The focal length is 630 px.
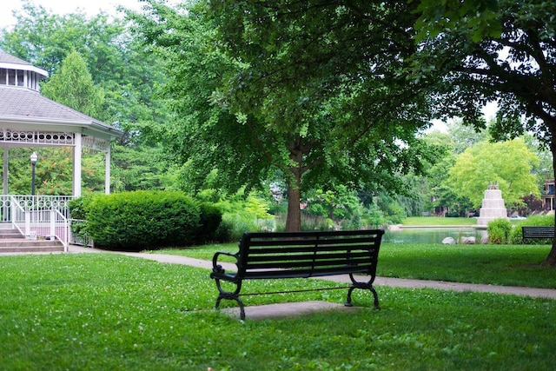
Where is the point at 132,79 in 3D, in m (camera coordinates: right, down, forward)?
(-10.76, -7.84, 46.97)

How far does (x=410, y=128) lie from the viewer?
15.1m

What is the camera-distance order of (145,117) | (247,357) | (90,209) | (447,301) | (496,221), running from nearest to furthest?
(247,357) < (447,301) < (90,209) < (496,221) < (145,117)

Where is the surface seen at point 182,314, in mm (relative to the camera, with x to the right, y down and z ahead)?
(-1063, 1446, 7094)

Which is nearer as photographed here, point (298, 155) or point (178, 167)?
point (298, 155)

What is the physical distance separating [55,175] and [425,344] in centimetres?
2938

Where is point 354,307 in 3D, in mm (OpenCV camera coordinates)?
(951, 1522, 7945)

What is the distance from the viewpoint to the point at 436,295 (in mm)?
9086

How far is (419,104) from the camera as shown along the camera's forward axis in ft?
46.7

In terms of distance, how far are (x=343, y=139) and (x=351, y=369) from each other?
908 centimetres

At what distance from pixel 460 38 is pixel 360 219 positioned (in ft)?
115

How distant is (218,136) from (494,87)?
34.1 ft

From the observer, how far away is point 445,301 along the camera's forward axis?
27.8 ft

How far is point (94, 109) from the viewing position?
37.9m

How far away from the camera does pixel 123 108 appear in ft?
135

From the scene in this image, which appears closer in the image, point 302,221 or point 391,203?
point 302,221

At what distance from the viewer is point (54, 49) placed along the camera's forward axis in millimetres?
45406

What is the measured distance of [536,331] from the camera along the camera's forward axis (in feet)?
21.2

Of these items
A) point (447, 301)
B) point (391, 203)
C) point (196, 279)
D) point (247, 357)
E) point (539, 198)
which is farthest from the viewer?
point (539, 198)

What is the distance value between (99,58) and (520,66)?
127 ft

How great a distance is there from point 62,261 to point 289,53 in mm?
7030

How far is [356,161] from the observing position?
22.6m

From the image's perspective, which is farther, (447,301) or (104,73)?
(104,73)
